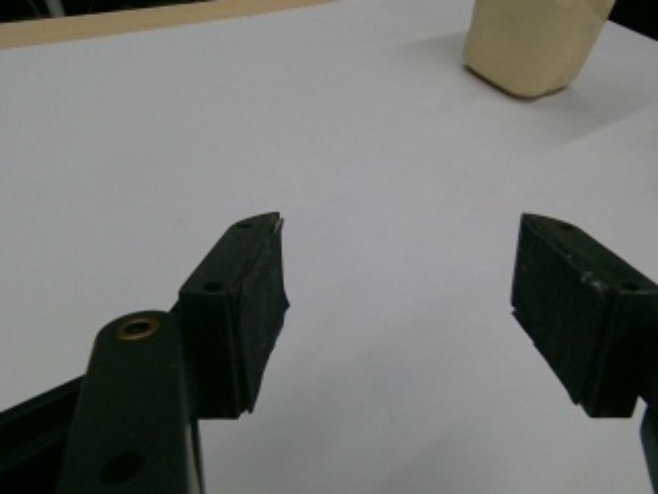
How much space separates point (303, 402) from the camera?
168 mm

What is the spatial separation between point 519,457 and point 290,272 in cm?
12.1

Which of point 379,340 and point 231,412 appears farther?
point 379,340

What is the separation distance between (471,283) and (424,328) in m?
0.039

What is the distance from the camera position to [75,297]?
193 mm

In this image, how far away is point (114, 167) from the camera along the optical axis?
9.96 inches

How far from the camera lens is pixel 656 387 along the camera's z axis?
69 millimetres

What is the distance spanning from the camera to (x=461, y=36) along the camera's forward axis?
0.429m

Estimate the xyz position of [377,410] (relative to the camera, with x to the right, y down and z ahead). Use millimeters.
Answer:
(19, 62, 167)

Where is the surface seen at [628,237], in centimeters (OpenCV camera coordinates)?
(17.5, -0.5, 24.5)

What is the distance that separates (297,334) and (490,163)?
178 mm

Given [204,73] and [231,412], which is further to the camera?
[204,73]

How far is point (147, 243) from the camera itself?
217 millimetres

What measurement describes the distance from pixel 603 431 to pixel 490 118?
23.3 cm

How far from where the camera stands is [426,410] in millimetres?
168

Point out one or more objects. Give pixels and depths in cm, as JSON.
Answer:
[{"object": "cup", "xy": [533, 42], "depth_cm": 31.6}]

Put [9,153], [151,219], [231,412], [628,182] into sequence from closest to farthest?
[231,412] → [151,219] → [9,153] → [628,182]

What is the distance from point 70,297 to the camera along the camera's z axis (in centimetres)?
19.3
